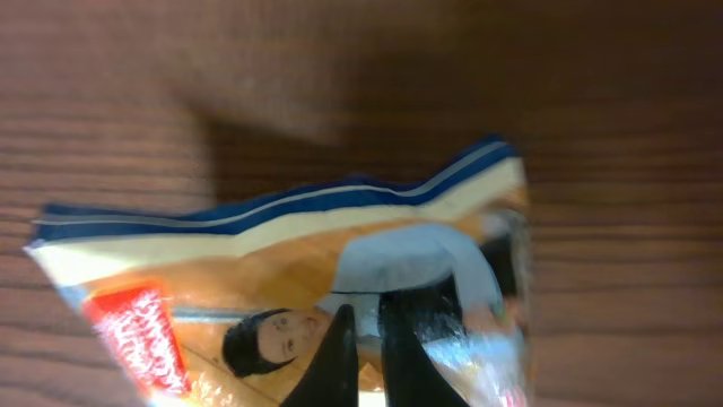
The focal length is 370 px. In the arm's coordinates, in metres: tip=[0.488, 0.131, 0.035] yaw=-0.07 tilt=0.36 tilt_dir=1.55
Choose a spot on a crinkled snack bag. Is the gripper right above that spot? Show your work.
Crinkled snack bag: at (330, 294)
Where the gripper would land: (360, 288)
Offset right in the picture ~ -0.007 m
Offset up in the picture ~ 0.012 m
Picture right, in the arm's axes = (cos(yaw), sin(yaw)) = (cos(-0.07), sin(-0.07)) = (0.998, -0.070)
Picture up, in the arm's axes = (-sin(yaw), cos(yaw)) = (0.070, 0.998)
Move = offset right * picture right + offset up * picture up = -0.007 * (0.998, -0.070) + 0.012 * (0.070, 0.998) = (-0.006, 0.012) m
Target = tip + move = (0.488, 0.131) + (-0.006, 0.012) = (0.482, 0.143) m
Distance to move = sqrt((-0.006)**2 + 0.012**2) = 0.013 m
Lined up (within 0.02 m)? 0.013 < 0.02, so yes
